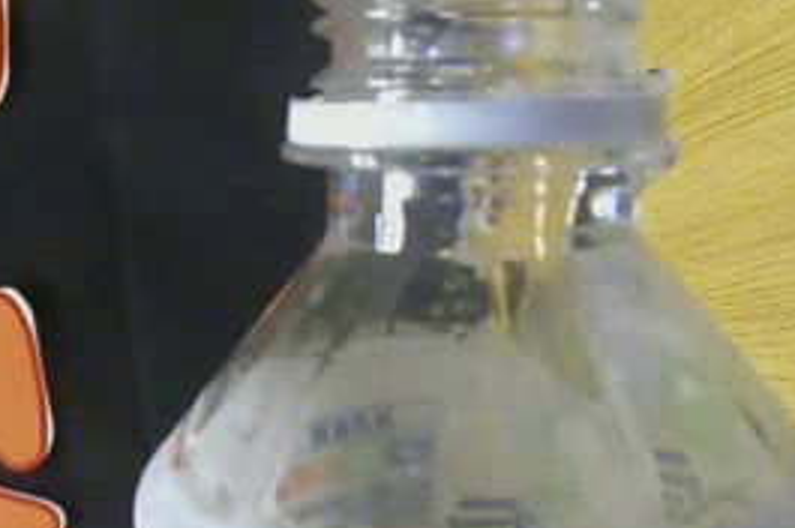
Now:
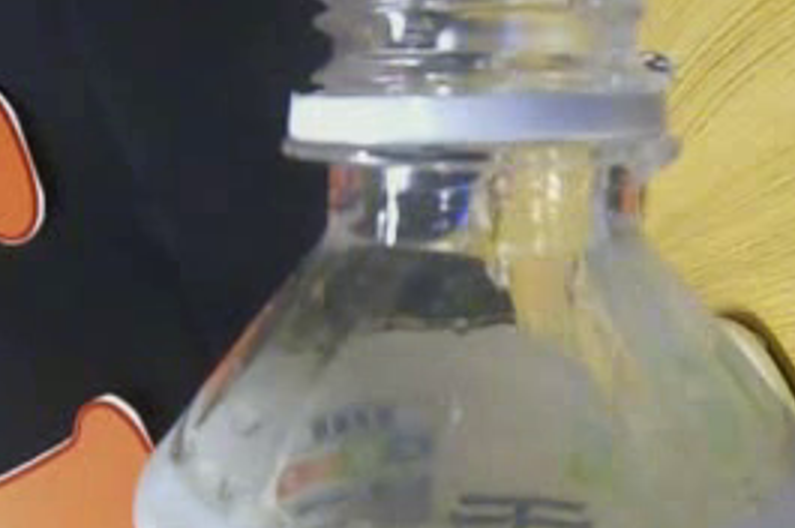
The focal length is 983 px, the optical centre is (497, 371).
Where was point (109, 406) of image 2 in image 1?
[6, 297]
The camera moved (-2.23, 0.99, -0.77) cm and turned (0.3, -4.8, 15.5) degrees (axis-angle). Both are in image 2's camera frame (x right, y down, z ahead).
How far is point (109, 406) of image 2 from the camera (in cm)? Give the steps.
Same point in image 1: (6, 297)
Lens distortion: too large to triangulate
Depth ≈ 72.2 cm
